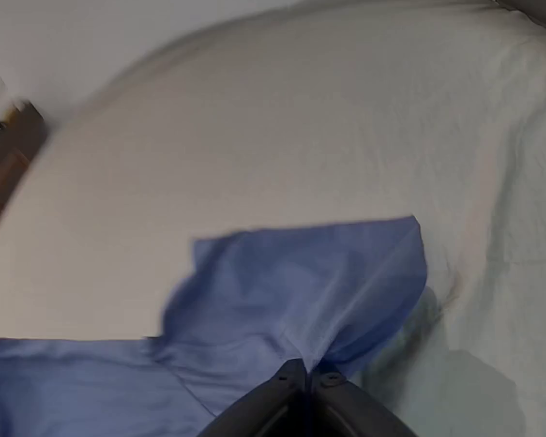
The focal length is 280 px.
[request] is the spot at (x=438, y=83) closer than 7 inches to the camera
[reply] Nope.
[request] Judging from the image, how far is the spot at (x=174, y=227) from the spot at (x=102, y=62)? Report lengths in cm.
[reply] 126.0 centimetres
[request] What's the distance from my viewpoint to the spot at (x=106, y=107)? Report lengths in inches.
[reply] That's 31.2 inches.
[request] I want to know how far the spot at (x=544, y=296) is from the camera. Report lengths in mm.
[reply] Depth: 118 millimetres.
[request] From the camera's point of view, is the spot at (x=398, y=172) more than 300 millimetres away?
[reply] Nope.
